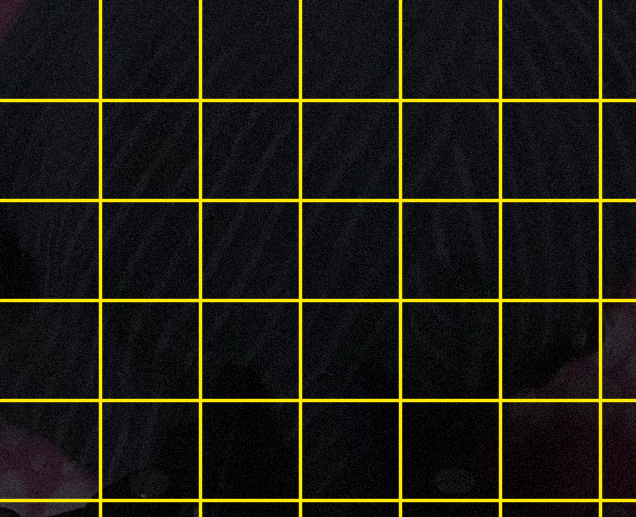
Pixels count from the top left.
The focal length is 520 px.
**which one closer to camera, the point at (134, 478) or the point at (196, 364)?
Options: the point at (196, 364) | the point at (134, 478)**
the point at (134, 478)

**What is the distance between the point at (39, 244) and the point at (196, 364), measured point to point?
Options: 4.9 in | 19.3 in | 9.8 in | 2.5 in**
2.5 in

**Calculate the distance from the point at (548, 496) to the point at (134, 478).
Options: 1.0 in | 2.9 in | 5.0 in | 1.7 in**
5.0 in

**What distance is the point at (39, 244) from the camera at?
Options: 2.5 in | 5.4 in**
5.4 in

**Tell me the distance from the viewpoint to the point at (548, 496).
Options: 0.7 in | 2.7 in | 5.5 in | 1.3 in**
5.5 in

